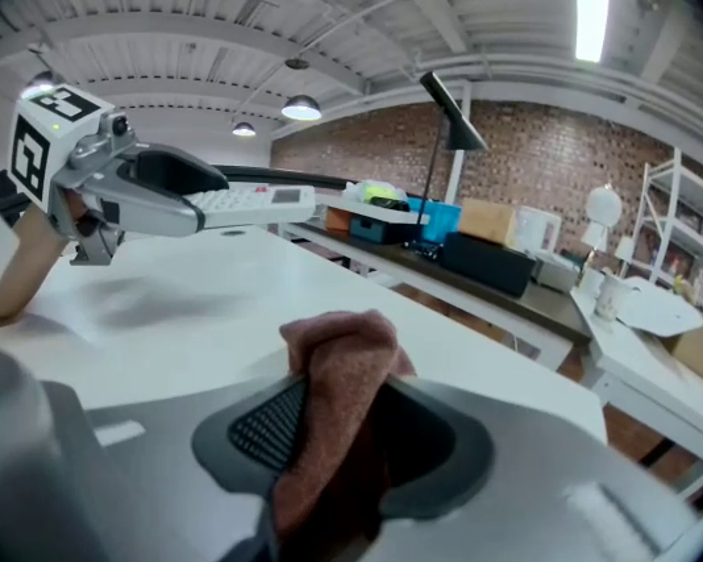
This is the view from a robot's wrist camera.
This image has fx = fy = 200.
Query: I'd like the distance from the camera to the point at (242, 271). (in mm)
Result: 271 mm.
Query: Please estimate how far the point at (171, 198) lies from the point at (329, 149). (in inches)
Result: 169.9 in.
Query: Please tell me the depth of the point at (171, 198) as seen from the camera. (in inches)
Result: 4.0 in.
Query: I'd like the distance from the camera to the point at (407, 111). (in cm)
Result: 231.0 cm.
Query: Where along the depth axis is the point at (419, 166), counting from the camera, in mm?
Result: 2449 mm.
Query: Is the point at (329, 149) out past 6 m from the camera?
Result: No.
